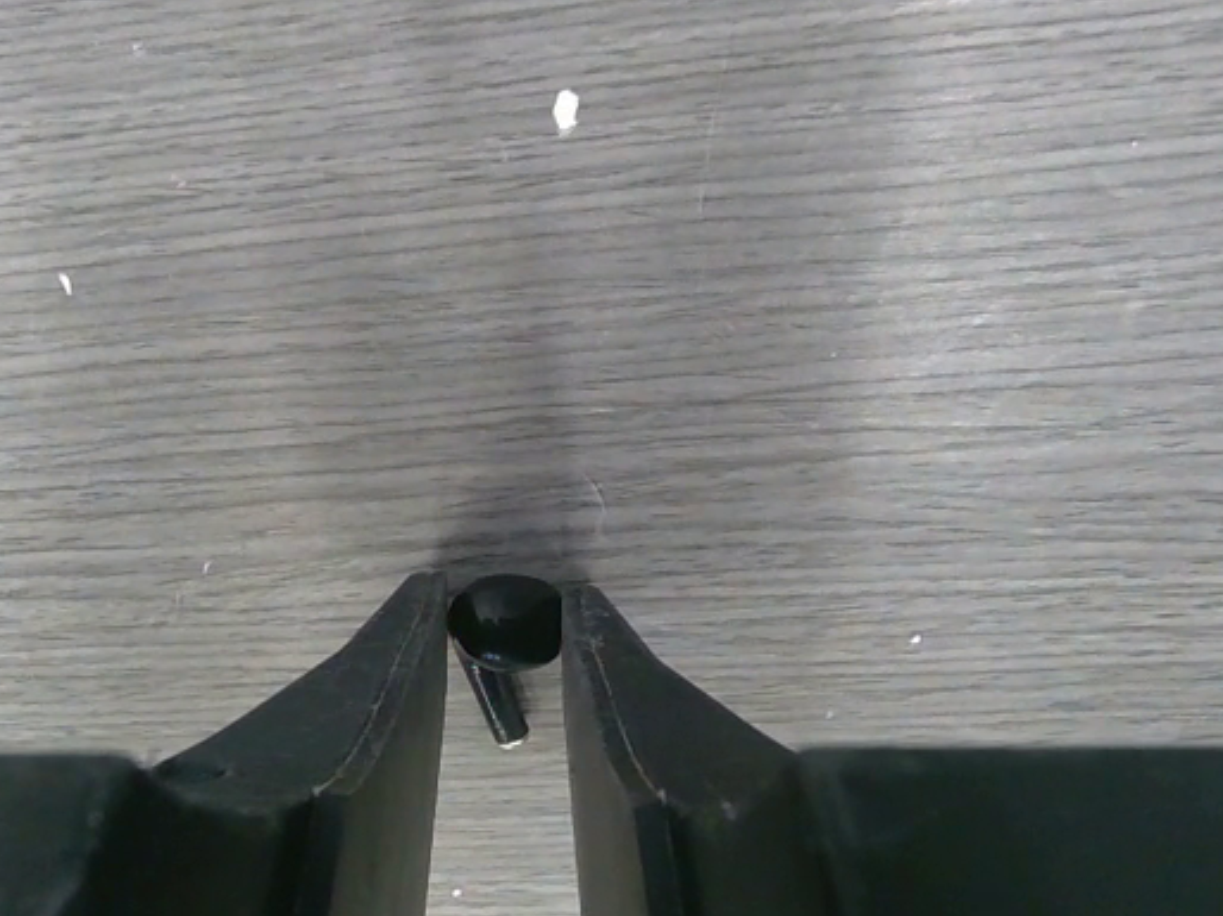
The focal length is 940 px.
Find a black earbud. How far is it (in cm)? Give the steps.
Location: (505, 615)
Endpoints: (462, 661), (550, 661)
Span in pixels = 550 - 462 = 88 px
True span ≈ 1.4 cm
Depth = focal length · true span / span in pixels = 940 · 1.4 / 88 = 15.0 cm
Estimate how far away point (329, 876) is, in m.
0.060
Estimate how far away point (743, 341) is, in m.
0.135
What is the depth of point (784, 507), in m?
0.142
